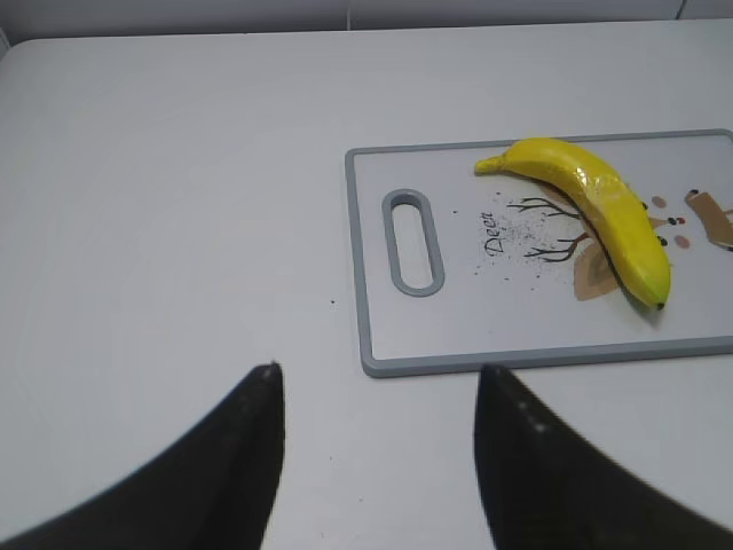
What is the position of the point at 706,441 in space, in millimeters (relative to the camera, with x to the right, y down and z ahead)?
(204, 111, 344)

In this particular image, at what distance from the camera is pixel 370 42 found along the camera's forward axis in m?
0.628

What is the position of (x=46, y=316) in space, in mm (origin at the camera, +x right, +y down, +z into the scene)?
(-225, 41, 395)

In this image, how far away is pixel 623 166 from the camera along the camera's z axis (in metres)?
0.491

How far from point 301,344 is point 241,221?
127 millimetres

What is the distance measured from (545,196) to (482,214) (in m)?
0.058

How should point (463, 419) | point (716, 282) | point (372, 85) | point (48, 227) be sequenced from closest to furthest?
point (463, 419)
point (716, 282)
point (48, 227)
point (372, 85)

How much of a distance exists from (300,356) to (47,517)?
165 mm

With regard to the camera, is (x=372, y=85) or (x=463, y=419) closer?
(x=463, y=419)

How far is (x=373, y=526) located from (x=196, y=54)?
1.674 ft

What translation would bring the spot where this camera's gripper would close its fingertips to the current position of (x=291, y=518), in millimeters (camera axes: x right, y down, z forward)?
(-46, 112, 193)

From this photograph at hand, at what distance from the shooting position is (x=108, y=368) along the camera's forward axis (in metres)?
0.370

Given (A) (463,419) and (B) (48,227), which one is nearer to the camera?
(A) (463,419)

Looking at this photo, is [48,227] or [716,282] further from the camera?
[48,227]

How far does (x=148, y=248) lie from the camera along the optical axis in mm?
436

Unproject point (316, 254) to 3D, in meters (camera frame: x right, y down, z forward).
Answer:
(-0.041, -0.002, 0.433)

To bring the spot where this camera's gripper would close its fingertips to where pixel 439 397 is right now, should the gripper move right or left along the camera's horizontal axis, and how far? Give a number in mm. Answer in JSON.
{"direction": "right", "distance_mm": 42}

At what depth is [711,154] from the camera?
504mm

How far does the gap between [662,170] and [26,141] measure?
1.855ft

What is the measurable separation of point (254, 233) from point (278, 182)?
6.0cm

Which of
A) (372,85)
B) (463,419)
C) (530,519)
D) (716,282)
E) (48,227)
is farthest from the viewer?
(372,85)

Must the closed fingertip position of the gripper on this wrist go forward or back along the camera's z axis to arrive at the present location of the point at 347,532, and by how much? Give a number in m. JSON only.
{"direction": "forward", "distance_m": 0.189}

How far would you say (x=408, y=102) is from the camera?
1.832 feet

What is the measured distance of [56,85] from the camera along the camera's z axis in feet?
1.875

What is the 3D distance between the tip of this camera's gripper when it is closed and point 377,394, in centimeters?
24.6

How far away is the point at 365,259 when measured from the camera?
1.390ft

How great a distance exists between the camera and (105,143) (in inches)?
20.24
